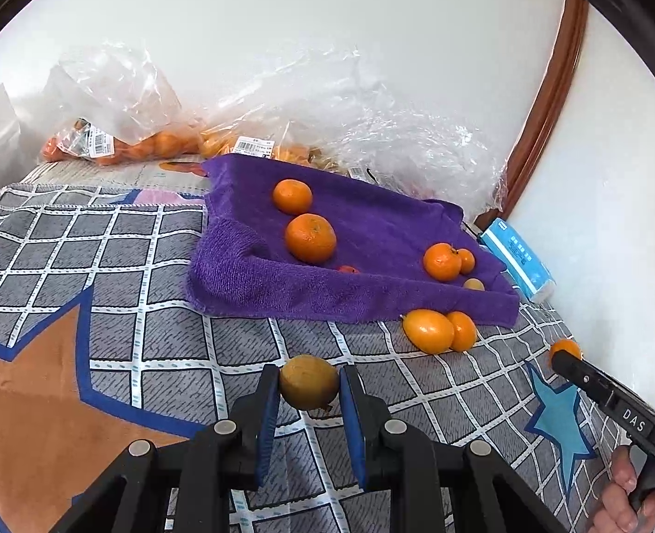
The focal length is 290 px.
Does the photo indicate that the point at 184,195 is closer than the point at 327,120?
Yes

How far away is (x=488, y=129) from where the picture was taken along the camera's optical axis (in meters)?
0.56

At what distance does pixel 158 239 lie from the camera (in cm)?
19.1

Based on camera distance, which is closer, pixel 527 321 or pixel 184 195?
pixel 184 195

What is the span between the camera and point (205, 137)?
355 mm

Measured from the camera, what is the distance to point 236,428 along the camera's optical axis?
0.223 ft

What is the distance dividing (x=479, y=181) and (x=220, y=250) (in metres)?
0.57

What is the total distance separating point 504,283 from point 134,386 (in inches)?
15.17

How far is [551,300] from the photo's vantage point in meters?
0.54

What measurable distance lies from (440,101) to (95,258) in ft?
2.05

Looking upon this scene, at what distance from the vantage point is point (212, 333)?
5.80 inches

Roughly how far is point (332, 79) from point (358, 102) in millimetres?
68

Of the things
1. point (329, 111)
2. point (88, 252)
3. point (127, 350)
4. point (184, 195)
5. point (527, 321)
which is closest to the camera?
point (127, 350)

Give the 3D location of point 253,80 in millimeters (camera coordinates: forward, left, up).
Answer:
(340, 99, 274)

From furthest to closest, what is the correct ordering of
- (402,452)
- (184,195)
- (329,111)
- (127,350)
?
(329,111) → (184,195) → (127,350) → (402,452)

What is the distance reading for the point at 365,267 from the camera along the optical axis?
26.0 centimetres

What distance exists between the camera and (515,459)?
138mm

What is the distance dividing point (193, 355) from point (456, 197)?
56.9 cm

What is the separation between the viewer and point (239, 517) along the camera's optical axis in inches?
2.95

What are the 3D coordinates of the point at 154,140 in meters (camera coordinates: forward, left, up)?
(0.303, 0.224, 0.176)

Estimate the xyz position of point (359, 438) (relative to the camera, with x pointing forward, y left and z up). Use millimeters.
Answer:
(70, -10, -48)

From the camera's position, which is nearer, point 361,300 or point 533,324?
point 361,300

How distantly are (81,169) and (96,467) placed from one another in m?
0.34
